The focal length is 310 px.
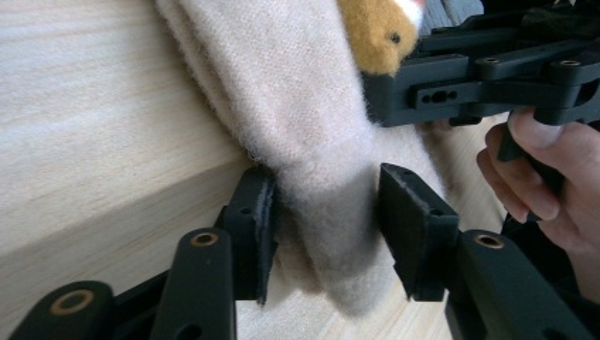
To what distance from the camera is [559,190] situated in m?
0.160

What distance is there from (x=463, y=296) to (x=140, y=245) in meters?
0.081

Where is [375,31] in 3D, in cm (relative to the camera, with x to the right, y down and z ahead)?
(2.9, -5.3, 11.8)

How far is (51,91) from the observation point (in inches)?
3.01

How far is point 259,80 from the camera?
93 mm

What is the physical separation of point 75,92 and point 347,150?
3.19 inches

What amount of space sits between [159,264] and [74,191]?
0.092ft

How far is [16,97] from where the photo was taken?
7.2 centimetres

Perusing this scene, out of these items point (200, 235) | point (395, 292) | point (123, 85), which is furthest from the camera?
point (395, 292)

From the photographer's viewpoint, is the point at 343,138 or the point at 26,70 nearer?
the point at 26,70

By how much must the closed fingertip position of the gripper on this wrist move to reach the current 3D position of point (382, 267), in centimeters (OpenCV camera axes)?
(2.3, 3.0, 0.6)

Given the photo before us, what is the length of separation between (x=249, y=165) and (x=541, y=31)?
0.146 meters

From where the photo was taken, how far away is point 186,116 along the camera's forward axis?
9.8 cm

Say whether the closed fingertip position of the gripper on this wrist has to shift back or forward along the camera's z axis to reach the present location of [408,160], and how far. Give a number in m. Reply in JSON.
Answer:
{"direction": "forward", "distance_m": 0.048}

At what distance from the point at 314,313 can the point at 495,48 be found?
0.149 meters

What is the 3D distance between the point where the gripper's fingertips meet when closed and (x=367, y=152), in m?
0.021

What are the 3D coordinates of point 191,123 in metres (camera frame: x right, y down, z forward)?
(-0.035, -0.015, 0.099)

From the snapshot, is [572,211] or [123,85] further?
[572,211]

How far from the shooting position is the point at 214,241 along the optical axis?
0.064 metres

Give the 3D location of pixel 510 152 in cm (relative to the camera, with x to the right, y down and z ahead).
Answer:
(10.8, -0.9, 15.6)

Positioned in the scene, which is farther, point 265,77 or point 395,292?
point 395,292

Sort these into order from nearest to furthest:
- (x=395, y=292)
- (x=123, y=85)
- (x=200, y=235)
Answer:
1. (x=200, y=235)
2. (x=123, y=85)
3. (x=395, y=292)

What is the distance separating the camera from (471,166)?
25.0 cm

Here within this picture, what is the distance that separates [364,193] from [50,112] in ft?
0.289

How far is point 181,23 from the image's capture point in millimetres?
93

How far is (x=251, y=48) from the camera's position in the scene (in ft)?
0.300

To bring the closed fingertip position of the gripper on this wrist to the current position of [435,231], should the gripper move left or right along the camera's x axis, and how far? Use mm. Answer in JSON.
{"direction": "right", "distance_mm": 21}
